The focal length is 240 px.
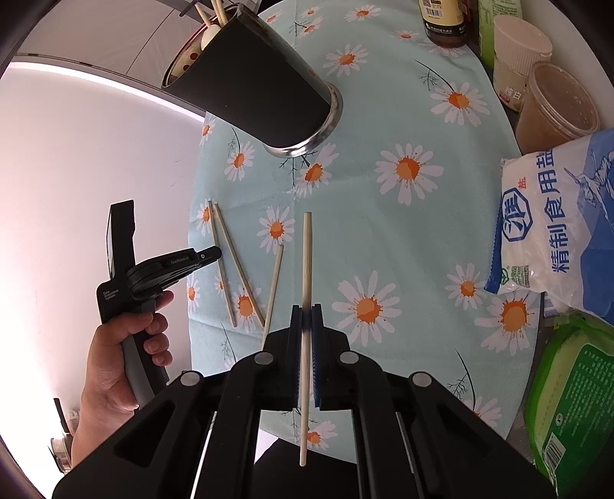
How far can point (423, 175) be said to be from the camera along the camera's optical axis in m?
0.180

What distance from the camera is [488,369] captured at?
0.445 ft

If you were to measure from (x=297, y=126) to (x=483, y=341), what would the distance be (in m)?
0.266

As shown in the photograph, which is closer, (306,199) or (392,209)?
(392,209)

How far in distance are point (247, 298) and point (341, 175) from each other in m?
0.181

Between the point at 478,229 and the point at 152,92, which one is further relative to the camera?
the point at 152,92

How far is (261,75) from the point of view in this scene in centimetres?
14.8

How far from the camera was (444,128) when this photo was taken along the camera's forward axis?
0.167 meters

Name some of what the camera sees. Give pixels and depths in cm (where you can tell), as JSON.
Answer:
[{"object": "cloth", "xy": [251, 259], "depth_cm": 28.3}, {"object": "green pack", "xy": [576, 402]}, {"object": "salt bag", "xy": [556, 230]}, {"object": "sauce bottle", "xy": [441, 23]}, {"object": "black utensil holder", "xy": [250, 84], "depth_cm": 15.1}]

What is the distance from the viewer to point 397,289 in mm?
189

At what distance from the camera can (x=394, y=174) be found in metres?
0.195

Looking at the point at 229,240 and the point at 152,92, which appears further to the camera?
the point at 152,92

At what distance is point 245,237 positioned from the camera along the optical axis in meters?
0.292

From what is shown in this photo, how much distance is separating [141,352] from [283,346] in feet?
0.604

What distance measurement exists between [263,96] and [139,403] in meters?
0.306

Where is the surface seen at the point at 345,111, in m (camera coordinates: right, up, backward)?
(0.046, 0.160, -0.224)

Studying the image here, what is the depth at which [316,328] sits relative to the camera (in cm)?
9.7

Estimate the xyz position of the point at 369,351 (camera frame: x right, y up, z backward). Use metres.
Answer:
(0.059, -0.089, -0.198)
